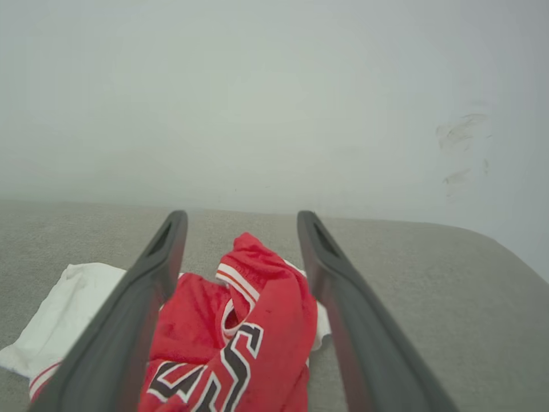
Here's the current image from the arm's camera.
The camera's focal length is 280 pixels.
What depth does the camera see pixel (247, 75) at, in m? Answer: 0.51 m or so.
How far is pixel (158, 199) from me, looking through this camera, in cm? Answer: Maybe 63 cm.
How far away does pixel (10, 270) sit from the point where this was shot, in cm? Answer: Somewhere near 28 cm.
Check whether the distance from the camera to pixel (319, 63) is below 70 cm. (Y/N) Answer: Y
